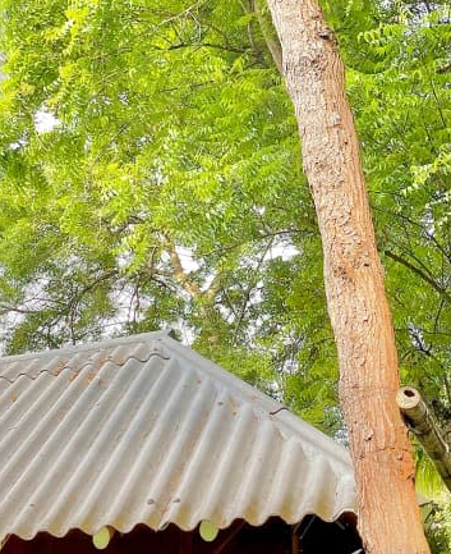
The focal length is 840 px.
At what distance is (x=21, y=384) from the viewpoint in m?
7.17

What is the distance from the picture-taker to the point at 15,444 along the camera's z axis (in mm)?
5980

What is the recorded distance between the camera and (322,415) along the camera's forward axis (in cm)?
1097

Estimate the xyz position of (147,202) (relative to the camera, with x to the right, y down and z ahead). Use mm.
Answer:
(-798, -747, 8695)

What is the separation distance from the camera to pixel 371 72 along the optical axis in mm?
8007

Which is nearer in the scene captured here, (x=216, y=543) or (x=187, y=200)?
(x=216, y=543)

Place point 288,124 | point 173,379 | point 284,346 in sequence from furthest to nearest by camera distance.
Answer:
point 284,346 → point 288,124 → point 173,379

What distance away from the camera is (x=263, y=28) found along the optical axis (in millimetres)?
8533

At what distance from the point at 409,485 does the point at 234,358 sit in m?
8.60

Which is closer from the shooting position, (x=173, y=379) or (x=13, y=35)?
(x=173, y=379)

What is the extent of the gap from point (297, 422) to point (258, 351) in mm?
6181

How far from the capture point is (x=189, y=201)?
8.09m

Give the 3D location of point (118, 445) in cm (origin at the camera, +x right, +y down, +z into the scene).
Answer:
(-71, 112, 552)

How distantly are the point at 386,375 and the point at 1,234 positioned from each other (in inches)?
526

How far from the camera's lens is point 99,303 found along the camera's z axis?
50.0ft

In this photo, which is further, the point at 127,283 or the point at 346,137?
the point at 127,283

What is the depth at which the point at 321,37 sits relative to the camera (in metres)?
3.99

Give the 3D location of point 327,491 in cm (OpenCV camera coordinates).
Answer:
(55, 116, 450)

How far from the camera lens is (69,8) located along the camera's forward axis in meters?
8.09

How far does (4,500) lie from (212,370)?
1995mm

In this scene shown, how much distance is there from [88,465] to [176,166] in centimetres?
367

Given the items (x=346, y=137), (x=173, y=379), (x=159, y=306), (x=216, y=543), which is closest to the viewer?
(x=346, y=137)

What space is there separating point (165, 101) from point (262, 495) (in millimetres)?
5579
